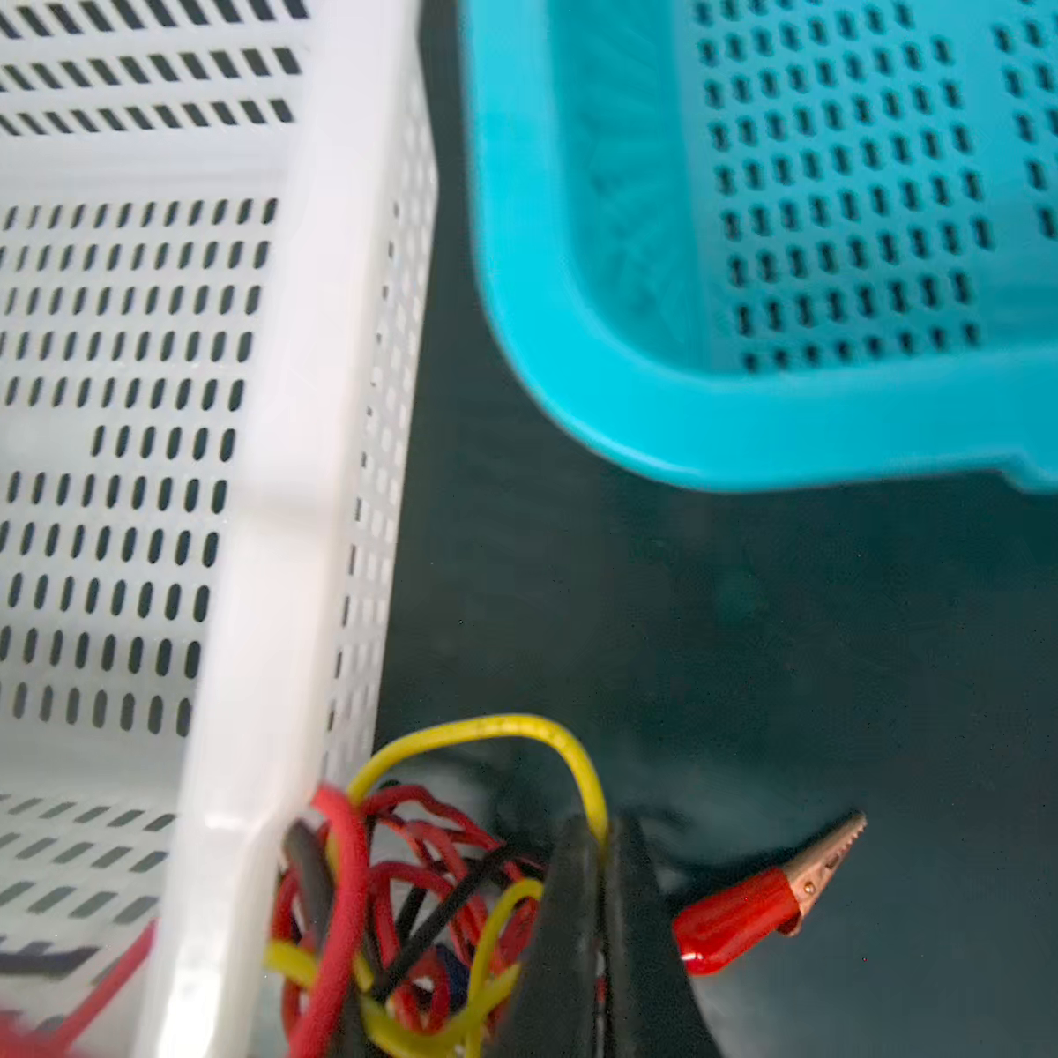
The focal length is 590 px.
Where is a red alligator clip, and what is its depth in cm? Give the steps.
Pixel: (763, 906)
Edges: (763, 872), (797, 932)
Apparent span = √((797 − 763)² + (932 − 872)²) = 69 px
Real span ≈ 1.7 cm
Distance from the camera = focal length × real span / apparent span = 590 × 1.7 / 69 = 14.5 cm
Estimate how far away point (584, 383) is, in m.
0.07
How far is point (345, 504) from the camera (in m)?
0.08
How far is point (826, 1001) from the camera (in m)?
0.15
